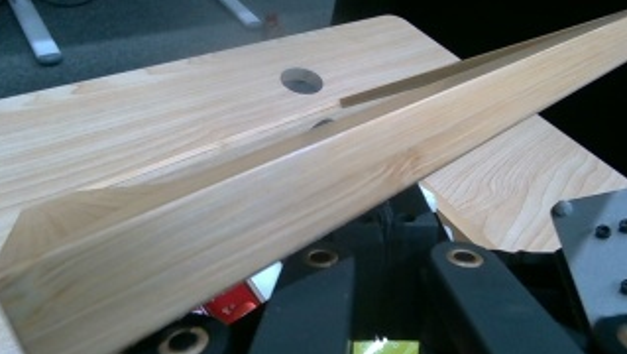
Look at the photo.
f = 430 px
Question: how much deeper in the frame is point x=602, y=244 than point x=248, y=231
Use cm.
Answer: 7.3

Question: how far away is point x=567, y=307 from the camera in this shot
Use cm.
Answer: 17.8

Question: If I'm looking through this camera, how far away is point x=79, y=107? Use cm.
Answer: 39.5

Question: Need the closer of point x=284, y=0 and point x=335, y=252 to the camera.
Answer: point x=335, y=252

Question: If I'm looking through this camera, how far away is point x=138, y=52? Use cm.
Answer: 159.7

Question: How far would I have to move to get from point x=79, y=107 to point x=284, y=0 in a straight line? Use cm.
Answer: 186.8

